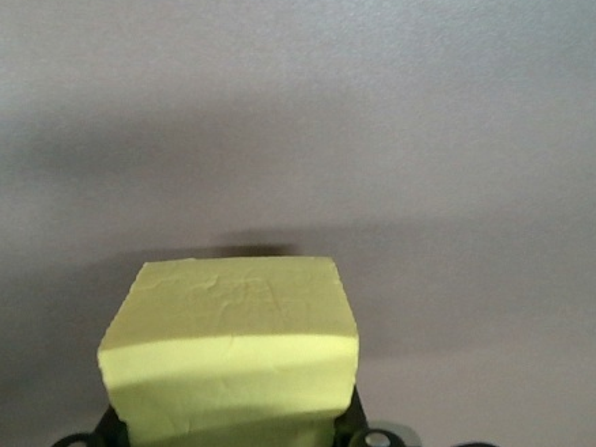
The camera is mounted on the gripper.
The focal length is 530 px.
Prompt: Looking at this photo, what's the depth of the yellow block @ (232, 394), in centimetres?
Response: I'd estimate 12.6 cm.

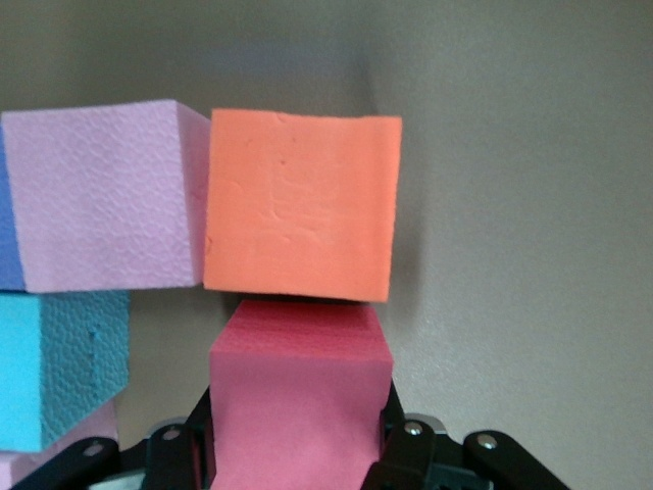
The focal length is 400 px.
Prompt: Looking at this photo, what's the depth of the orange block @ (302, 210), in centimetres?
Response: I'd estimate 12.6 cm.

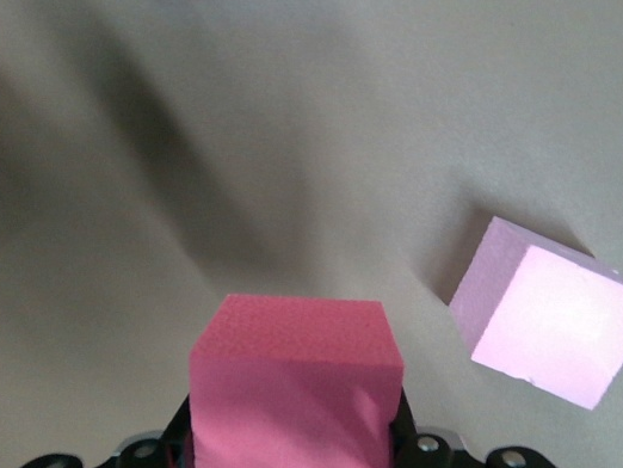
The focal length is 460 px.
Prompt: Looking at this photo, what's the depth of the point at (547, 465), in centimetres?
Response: I'd estimate 10.3 cm.

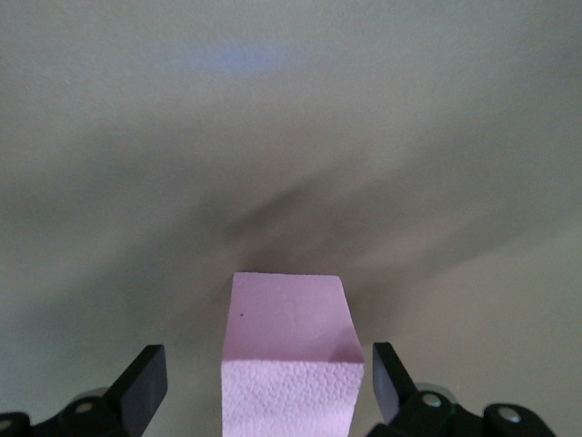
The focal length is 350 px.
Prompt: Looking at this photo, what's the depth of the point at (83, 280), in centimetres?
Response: I'd estimate 19.0 cm.

